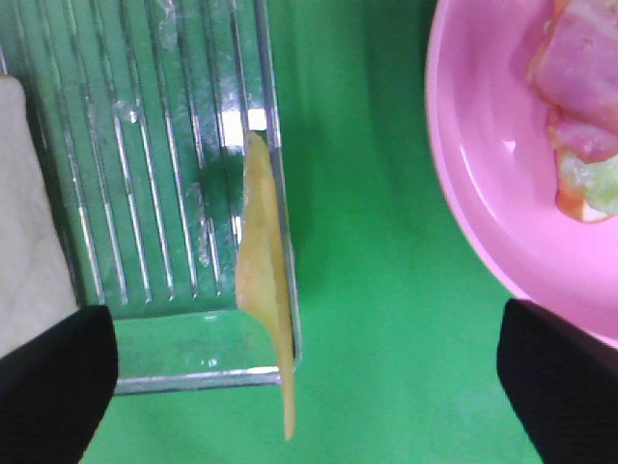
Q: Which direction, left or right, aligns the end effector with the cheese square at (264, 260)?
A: Left.
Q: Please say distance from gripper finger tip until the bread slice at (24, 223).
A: 13.8cm.
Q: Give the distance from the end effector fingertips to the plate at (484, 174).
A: 11.5cm.
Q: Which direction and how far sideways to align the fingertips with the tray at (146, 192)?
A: Left 6.9cm.
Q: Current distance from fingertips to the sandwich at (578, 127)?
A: 12.4cm.
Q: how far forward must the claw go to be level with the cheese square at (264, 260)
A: 7.1cm.
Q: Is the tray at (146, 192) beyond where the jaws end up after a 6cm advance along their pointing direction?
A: Yes.
